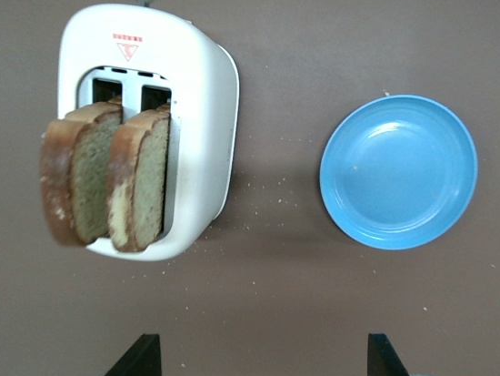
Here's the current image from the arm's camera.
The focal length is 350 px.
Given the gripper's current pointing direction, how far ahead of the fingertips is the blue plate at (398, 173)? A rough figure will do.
31 centimeters.
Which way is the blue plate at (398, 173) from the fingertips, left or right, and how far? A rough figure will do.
16 centimeters to the right.
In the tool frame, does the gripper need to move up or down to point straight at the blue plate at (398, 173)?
Up.
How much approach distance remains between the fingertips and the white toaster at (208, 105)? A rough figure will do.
15 centimeters.
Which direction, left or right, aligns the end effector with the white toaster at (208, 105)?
Left.
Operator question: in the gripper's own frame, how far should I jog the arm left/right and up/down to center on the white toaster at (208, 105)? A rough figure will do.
6 centimeters to the left; 14 centimeters up.
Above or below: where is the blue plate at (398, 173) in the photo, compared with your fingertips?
Above.
